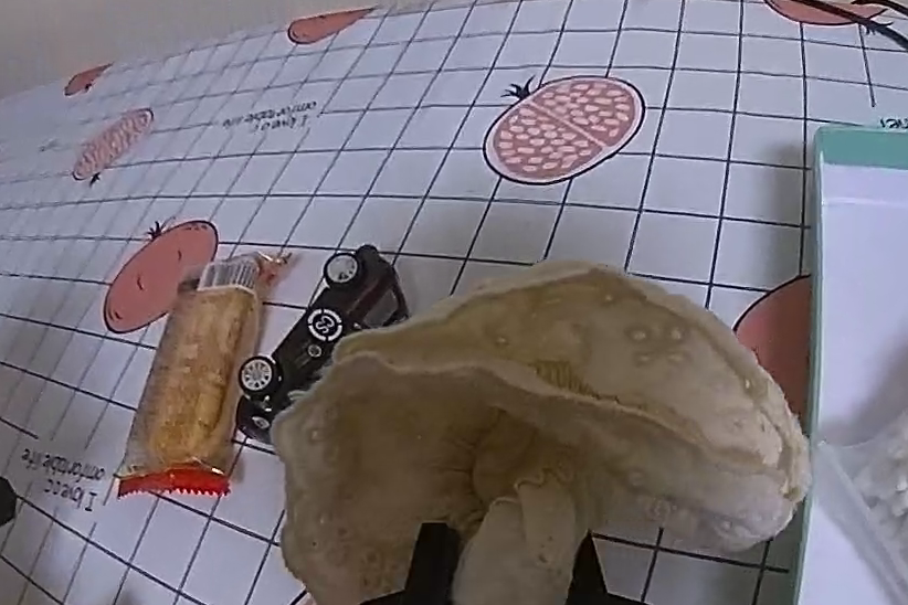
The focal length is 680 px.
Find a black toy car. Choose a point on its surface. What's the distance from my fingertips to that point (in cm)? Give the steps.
Where the fingertips would meet: at (502, 552), depth ≈ 12.9 cm
Black toy car: at (358, 297), depth ≈ 21.1 cm
Ahead = object depth − fingertip depth = 21.1 − 12.9 = 8.2 cm
Right of the fingertips ≈ -4.5 cm
Down from the fingertips ≈ -5.8 cm
Total distance = √(ahead² + right² + down²) = √(8.2² + (-4.5)² + (-5.8)²) = 11.0 cm
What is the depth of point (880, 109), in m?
0.23
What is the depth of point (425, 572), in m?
0.10
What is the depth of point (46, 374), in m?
0.29
